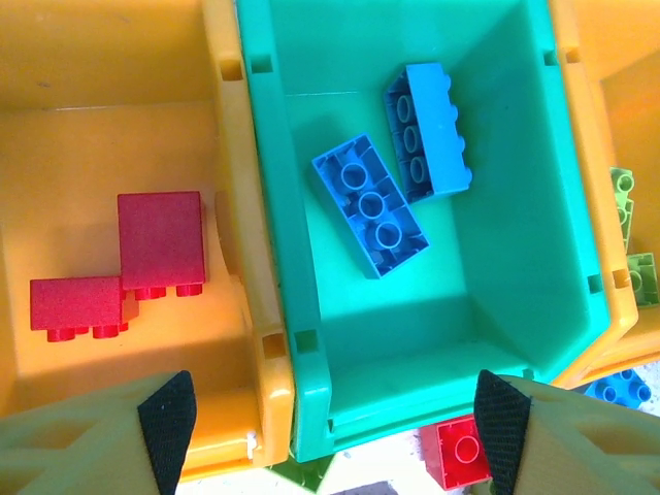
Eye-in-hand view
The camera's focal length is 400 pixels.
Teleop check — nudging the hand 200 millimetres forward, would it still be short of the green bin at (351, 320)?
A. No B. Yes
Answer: A. No
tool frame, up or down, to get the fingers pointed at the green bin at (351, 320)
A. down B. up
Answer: A. down
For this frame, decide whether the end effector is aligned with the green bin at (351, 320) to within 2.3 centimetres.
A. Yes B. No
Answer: B. No
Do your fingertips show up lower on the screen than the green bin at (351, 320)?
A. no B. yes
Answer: B. yes
